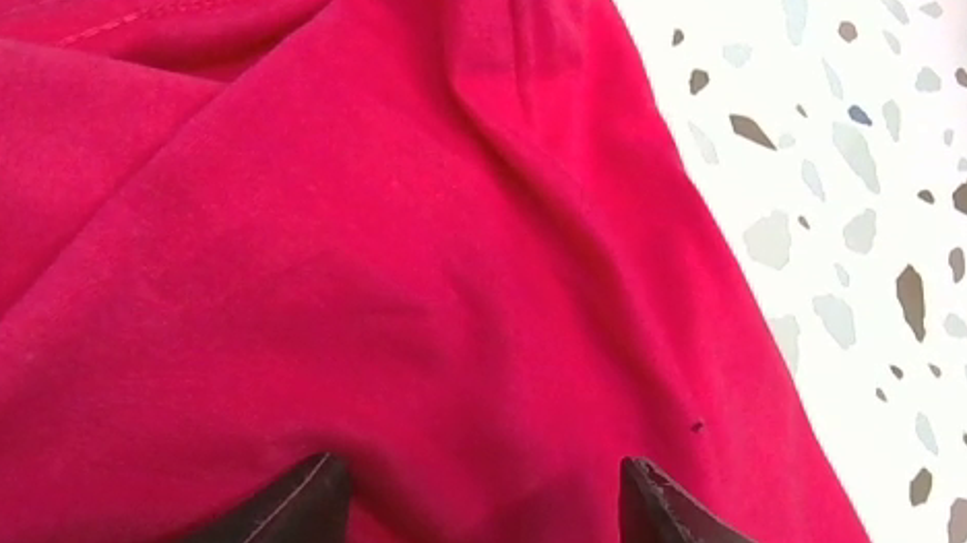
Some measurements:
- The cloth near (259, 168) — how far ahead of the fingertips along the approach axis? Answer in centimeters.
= 4
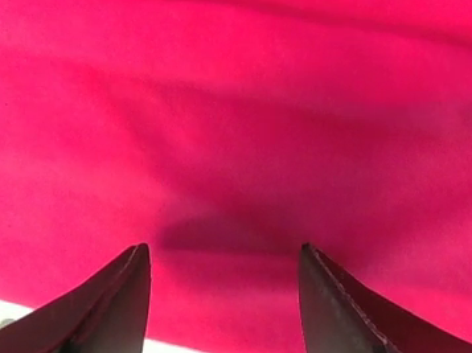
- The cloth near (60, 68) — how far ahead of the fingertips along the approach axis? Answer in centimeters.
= 3
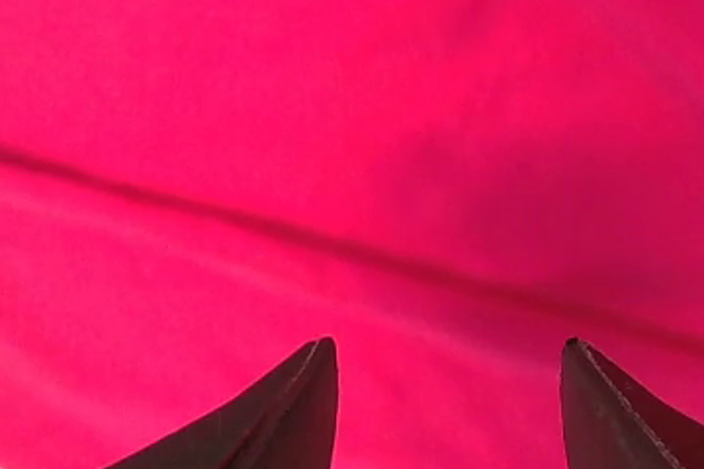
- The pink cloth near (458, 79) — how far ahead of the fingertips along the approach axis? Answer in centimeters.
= 6
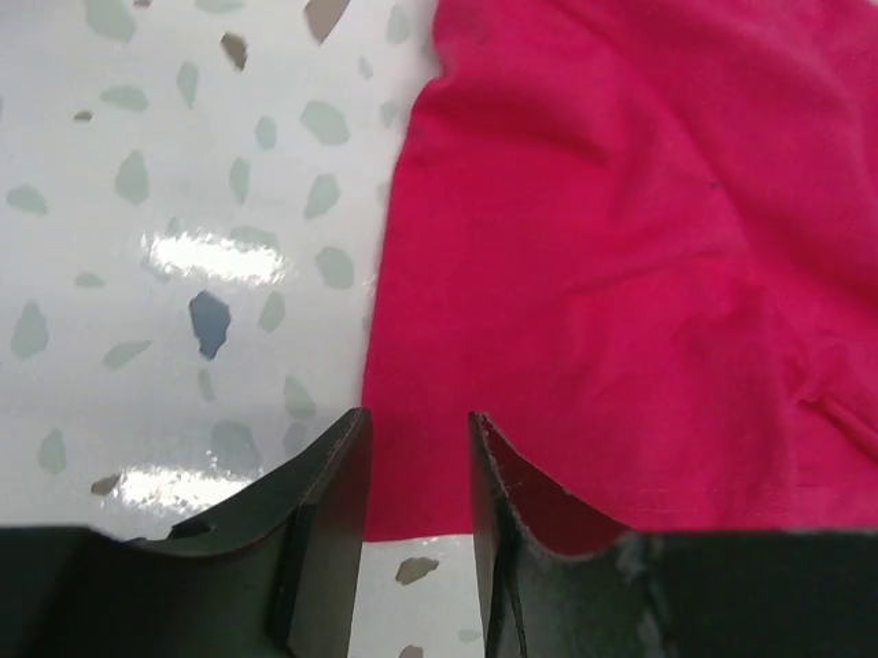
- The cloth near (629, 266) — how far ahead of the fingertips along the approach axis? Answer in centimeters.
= 7
